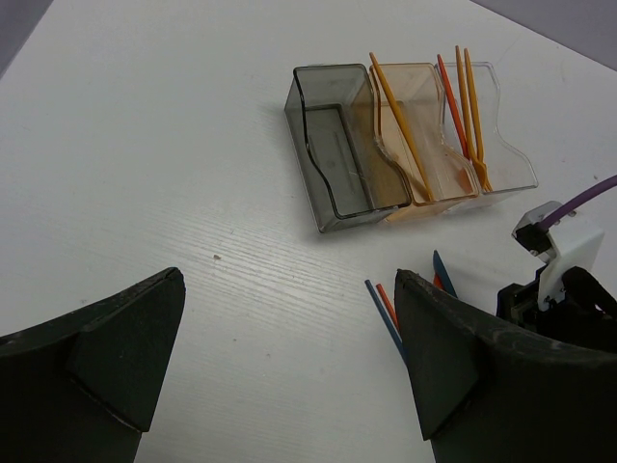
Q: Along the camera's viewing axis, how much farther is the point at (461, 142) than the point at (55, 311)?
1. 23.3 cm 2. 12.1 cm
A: 2
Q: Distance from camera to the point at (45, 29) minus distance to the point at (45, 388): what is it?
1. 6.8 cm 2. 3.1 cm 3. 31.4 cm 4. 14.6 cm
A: 3
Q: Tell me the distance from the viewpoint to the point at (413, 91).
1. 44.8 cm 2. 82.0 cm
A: 1
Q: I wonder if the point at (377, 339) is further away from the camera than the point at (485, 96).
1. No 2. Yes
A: 1
